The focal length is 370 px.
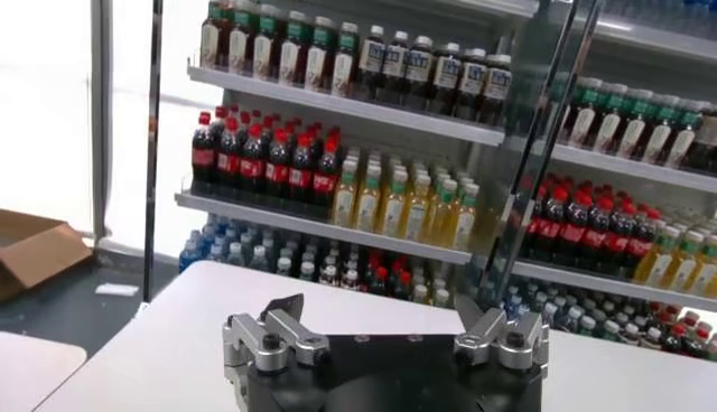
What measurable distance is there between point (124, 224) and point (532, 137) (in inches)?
71.68

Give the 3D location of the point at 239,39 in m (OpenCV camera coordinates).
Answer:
(-0.296, -0.409, 0.883)

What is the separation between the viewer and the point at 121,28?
4.805 ft

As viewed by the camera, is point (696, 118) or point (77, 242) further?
point (77, 242)

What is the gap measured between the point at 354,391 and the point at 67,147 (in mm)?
1957

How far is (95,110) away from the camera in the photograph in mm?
1535

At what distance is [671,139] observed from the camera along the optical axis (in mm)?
968

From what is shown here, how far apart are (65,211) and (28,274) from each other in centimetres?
34.3

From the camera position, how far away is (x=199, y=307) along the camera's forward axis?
459 mm

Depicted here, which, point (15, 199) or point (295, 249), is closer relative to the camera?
point (295, 249)

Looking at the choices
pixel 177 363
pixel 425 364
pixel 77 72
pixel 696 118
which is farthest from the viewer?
pixel 77 72

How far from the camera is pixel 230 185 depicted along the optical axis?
40.77 inches

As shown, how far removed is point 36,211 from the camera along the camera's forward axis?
1710 mm

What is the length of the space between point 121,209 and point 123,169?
20.9 centimetres

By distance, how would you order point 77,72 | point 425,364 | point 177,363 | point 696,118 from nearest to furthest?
point 425,364, point 177,363, point 696,118, point 77,72

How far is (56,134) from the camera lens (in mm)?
1548

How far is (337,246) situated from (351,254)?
57 mm

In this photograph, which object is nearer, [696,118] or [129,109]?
[696,118]

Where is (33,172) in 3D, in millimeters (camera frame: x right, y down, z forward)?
(-1464, -162, 1621)

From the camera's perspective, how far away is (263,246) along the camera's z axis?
1.125 meters

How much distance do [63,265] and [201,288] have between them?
1598mm

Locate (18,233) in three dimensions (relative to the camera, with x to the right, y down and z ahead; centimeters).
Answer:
(-160.7, 11.3, 170.4)

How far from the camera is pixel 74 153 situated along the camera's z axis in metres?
1.610
